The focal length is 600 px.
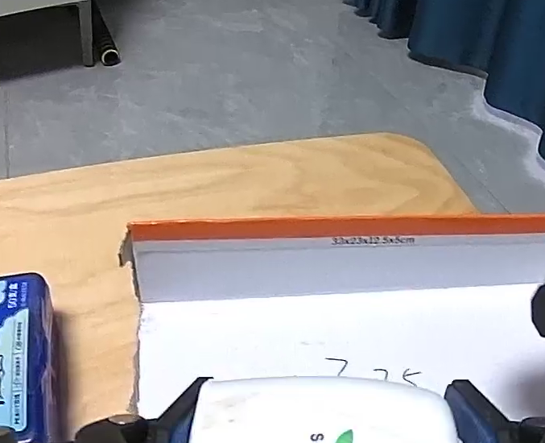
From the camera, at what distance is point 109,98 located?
3.982 feet

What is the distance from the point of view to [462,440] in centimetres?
12.2

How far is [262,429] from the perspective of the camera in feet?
0.388

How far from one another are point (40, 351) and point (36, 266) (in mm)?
91

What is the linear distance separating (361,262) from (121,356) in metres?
0.124

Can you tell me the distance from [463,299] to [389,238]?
58 millimetres

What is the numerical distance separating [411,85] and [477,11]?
24.8cm

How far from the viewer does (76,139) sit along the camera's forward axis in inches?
43.29

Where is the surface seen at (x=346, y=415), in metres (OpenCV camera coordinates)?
(0.015, 0.040, 0.120)

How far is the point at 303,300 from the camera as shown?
296 mm

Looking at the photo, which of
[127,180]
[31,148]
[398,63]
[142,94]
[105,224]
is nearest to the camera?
[105,224]

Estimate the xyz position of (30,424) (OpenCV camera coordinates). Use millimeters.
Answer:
(-93, 74, 205)

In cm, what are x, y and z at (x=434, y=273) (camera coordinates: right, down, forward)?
(8.2, 2.6, 29.9)

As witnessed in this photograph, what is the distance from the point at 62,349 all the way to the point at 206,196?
134 millimetres

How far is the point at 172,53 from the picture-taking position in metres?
1.375

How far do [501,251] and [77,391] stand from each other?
220 millimetres

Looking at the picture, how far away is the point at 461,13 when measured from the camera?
4.350 ft

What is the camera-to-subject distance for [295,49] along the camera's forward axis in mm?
1434

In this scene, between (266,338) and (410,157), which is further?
(410,157)

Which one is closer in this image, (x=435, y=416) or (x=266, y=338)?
(x=435, y=416)

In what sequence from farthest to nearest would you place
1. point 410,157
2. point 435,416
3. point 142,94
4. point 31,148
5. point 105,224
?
1. point 142,94
2. point 31,148
3. point 410,157
4. point 105,224
5. point 435,416

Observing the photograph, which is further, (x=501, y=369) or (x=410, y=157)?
(x=410, y=157)

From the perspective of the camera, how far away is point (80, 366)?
26.6cm
